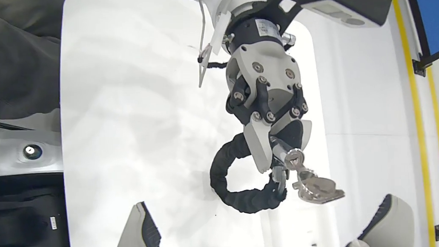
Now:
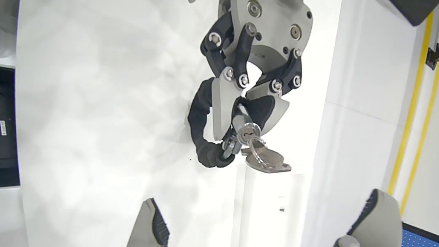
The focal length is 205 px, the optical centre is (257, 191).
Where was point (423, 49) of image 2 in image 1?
[408, 62]
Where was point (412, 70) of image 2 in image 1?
[404, 83]
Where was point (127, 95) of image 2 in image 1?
[157, 171]
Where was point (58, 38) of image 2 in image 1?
[96, 139]
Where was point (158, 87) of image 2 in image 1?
[180, 159]
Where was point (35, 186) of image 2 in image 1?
out of view
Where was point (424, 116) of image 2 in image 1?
[433, 119]
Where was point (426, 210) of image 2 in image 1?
out of view
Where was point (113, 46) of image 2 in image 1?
[140, 136]
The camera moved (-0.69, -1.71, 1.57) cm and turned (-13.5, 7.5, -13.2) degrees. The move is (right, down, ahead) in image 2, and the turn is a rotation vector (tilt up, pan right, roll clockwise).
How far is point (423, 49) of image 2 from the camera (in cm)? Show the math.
In image 1: (408, 62)
Lens distortion: too large to triangulate
Estimated depth: about 155.9 cm
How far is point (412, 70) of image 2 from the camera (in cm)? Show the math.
In image 1: (404, 83)
Lens distortion: too large to triangulate
Estimated depth: about 157.1 cm
